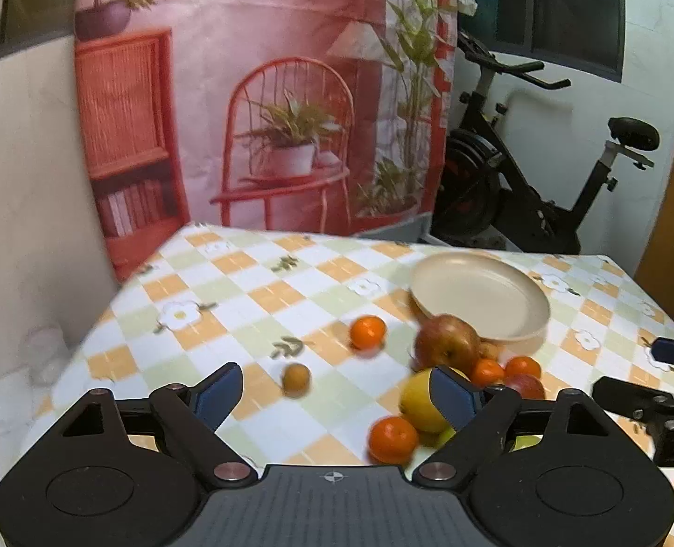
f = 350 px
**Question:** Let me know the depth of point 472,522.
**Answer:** Approx. 4.5 centimetres

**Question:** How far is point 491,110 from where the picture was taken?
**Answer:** Approx. 123.5 centimetres

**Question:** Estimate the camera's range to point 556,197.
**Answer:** Approx. 134.2 centimetres

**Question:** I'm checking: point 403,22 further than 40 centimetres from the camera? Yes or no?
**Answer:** Yes

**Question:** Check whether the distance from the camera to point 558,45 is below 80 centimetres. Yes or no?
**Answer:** No

